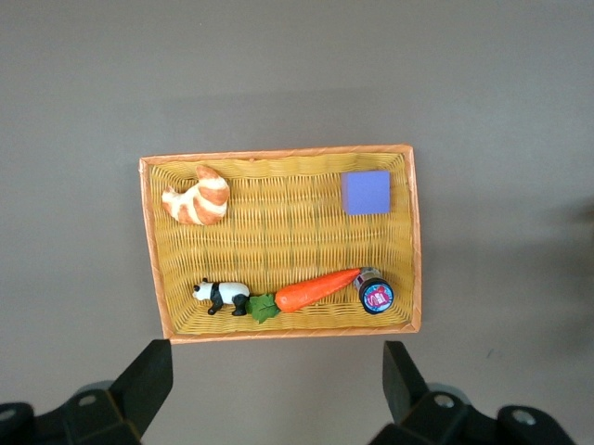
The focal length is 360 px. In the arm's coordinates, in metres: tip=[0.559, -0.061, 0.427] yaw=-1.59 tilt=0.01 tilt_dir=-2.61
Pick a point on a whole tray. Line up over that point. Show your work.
Whole tray: pixel (278, 155)
Where the gripper would land: (291, 238)
Offset right in the picture ≈ -0.015 m
Offset up in the picture ≈ 0.129 m
Picture right, in the arm's axes = (cos(yaw), sin(yaw)) = (cos(-1.59), sin(-1.59)) = (-0.019, -1.000)
Picture up, in the arm's axes = (-sin(yaw), cos(yaw)) = (1.000, -0.019)
Move = offset right · picture right + offset up · picture up = -0.015 · (-0.019, -1.000) + 0.129 · (1.000, -0.019) = (0.129, 0.013) m
Target = tip + move = (0.559, -0.061) + (0.129, 0.013) = (0.688, -0.048) m
Distance to move = √(0.129² + 0.013²) = 0.130 m
Already lined up (within 0.02 m)? 0.130 ≥ 0.02, so no
